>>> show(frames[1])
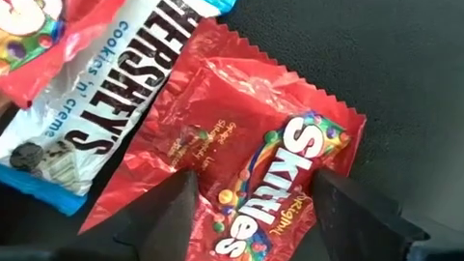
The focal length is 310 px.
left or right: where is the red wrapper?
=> left
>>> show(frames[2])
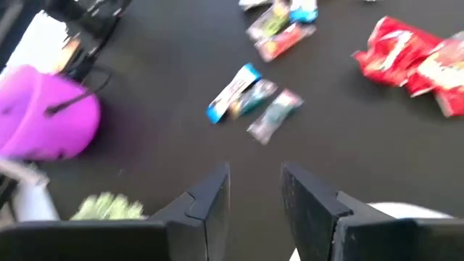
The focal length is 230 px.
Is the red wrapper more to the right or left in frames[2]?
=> right
